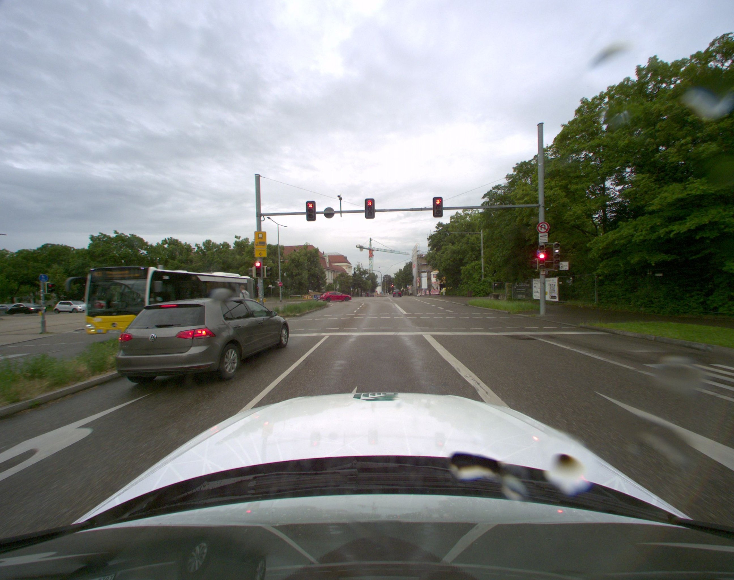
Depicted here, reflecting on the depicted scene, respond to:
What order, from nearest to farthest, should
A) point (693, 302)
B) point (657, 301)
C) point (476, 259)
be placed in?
point (693, 302) < point (657, 301) < point (476, 259)

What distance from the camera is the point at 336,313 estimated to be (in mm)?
18012

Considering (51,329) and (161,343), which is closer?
(161,343)

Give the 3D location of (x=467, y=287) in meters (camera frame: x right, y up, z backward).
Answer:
(14.36, 0.22, -41.11)

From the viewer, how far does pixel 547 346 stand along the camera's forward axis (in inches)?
280

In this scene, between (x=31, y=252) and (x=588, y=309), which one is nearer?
(x=588, y=309)

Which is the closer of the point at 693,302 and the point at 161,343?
the point at 161,343

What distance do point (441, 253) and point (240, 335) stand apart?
4449cm

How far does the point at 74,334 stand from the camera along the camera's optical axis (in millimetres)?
14312

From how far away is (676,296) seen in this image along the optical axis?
39.3 ft

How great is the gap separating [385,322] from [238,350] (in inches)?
300

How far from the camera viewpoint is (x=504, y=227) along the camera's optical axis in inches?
871

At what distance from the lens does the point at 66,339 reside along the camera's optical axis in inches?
491

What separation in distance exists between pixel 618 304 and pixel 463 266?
31533mm

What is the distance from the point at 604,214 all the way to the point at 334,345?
59.7 ft

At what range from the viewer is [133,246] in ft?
166

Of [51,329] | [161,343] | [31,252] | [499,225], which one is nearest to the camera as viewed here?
[161,343]

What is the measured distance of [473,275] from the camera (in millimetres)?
41197

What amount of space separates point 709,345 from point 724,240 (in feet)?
22.3

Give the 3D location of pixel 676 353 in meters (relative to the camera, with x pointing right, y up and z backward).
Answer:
(6.81, -1.44, -6.15)

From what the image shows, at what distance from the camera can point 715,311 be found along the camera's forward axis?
35.5ft

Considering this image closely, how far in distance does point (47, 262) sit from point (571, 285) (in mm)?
78607

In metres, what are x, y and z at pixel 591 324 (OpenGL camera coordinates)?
(8.19, -1.34, -10.26)
